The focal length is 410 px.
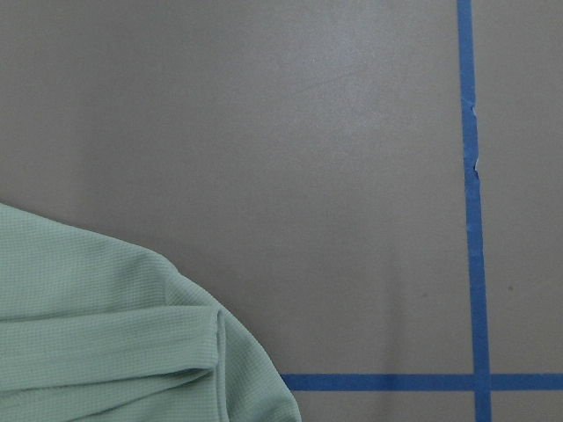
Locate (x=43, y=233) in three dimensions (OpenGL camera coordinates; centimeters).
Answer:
(-14.8, -1.5, -25.1)

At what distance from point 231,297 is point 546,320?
7.83 inches

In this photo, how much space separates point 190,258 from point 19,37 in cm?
19.1

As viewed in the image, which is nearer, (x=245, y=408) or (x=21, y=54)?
(x=245, y=408)

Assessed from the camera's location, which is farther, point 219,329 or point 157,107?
point 157,107

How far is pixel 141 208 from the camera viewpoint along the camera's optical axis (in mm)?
259

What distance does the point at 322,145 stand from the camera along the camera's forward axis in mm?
269

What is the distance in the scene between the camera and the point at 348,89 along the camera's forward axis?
27.6cm

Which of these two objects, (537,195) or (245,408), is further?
(537,195)

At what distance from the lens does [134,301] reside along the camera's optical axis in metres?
0.248

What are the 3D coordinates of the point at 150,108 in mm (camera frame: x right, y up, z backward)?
(-87, 67, -270)

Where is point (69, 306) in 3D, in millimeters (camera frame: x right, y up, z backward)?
(-129, -59, -246)

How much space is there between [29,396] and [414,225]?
25.4 cm

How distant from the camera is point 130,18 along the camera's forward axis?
0.917ft

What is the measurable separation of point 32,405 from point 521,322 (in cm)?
29.8

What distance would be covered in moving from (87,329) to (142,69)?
0.170 meters

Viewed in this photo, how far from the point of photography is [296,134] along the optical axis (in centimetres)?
27.0

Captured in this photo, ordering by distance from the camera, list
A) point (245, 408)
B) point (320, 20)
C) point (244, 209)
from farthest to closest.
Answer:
point (320, 20) > point (244, 209) > point (245, 408)

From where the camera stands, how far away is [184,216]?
0.850ft

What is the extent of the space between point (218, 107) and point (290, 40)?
6.9 centimetres

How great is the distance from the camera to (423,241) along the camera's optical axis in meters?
0.261

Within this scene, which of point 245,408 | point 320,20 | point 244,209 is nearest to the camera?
point 245,408

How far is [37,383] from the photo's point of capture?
0.774 ft
